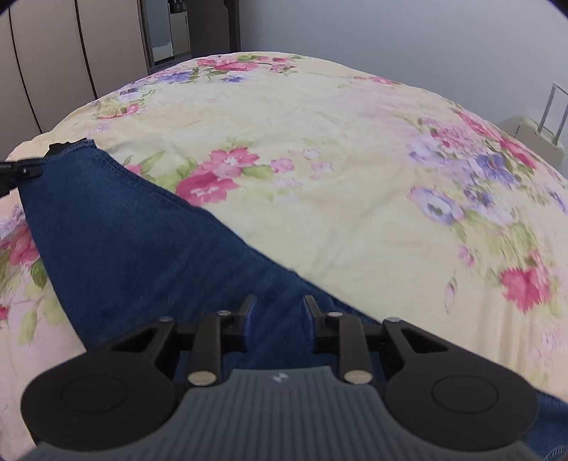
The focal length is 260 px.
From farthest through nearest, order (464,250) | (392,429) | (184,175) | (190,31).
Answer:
(190,31) > (184,175) > (464,250) > (392,429)

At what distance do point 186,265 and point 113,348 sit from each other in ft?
0.48

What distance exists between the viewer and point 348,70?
2.317 feet

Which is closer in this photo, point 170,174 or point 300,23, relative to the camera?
point 170,174

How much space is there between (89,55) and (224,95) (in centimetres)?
146.3

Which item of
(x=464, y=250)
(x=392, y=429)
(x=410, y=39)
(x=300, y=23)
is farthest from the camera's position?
(x=300, y=23)

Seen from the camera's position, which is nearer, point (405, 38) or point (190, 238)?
point (190, 238)

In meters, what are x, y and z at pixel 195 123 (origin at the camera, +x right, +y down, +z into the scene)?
(-0.156, -0.209, 0.433)

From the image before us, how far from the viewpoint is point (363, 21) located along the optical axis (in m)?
1.30

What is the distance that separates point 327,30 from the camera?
4.890ft

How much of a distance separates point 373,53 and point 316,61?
1.06 m

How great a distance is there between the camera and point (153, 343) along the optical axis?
7.0 cm

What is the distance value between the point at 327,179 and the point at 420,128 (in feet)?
0.95

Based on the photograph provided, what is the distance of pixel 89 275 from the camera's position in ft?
0.64

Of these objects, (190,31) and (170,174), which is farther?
(190,31)

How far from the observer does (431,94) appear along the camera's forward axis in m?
0.59

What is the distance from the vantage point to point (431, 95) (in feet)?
1.90

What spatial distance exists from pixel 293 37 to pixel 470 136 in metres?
1.88

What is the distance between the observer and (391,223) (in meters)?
0.29

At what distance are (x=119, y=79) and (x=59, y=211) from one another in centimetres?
174.2

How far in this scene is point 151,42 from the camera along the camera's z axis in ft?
8.60

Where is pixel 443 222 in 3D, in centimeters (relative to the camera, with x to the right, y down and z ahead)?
(20.6, -2.0, 29.2)

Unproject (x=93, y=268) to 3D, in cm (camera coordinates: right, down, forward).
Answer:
(-17.2, 2.8, 19.8)
